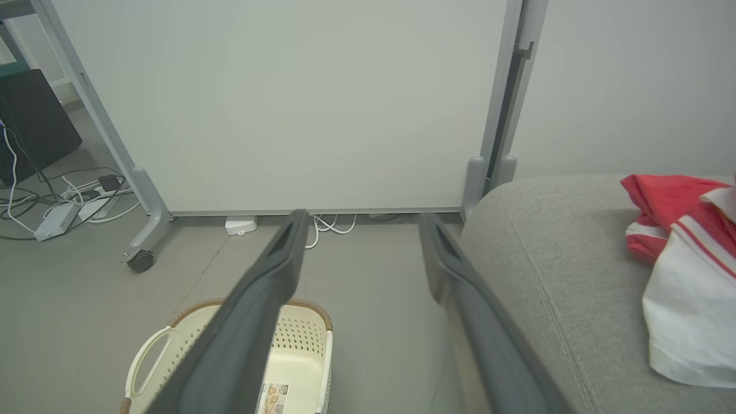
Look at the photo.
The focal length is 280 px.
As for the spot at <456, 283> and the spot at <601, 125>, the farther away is the spot at <601, 125>.
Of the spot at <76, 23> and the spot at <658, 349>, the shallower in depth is the spot at <658, 349>.
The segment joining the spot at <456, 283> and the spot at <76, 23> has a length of 932 millimetres.
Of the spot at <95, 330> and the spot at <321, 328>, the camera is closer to the spot at <321, 328>.
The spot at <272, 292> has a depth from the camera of 77 millimetres.
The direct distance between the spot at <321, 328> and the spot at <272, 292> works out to 462 millimetres.
